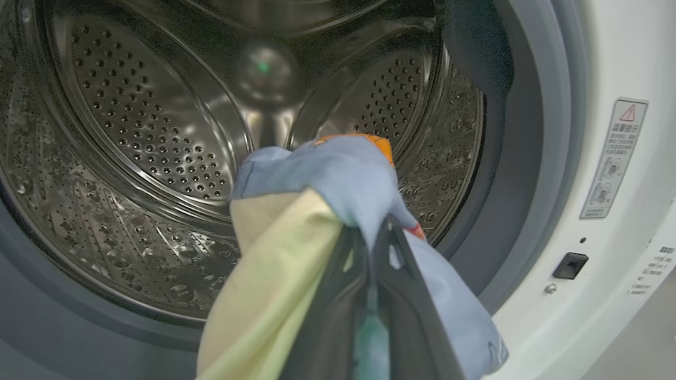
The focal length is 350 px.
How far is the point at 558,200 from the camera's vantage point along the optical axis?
0.641ft

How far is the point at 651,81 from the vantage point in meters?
0.165

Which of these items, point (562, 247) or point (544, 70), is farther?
point (562, 247)

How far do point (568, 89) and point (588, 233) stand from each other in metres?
0.119

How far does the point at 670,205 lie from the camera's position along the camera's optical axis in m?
0.202

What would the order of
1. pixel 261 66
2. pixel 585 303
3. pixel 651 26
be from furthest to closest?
pixel 261 66 > pixel 585 303 > pixel 651 26

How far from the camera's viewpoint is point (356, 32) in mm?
395

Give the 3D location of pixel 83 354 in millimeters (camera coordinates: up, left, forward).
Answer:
(-88, 136, 208)

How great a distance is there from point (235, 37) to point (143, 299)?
0.269 metres

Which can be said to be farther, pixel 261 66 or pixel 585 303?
pixel 261 66

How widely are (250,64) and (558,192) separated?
1.128 feet

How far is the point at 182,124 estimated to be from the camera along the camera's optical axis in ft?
1.342

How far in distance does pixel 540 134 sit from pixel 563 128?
0.47 inches

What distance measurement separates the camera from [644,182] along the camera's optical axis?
0.204m

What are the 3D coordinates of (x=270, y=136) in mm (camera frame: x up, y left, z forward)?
(67, 85, 456)

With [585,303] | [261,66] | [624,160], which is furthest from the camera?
[261,66]

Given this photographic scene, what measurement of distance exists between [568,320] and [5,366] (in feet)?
1.095

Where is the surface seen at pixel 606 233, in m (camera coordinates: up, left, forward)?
(-0.031, -0.185, 0.226)

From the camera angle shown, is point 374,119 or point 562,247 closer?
point 562,247

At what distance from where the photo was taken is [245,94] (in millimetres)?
423

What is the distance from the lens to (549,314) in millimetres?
260

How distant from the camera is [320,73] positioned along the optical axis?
0.425 metres

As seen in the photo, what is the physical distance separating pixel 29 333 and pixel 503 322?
27.8 centimetres
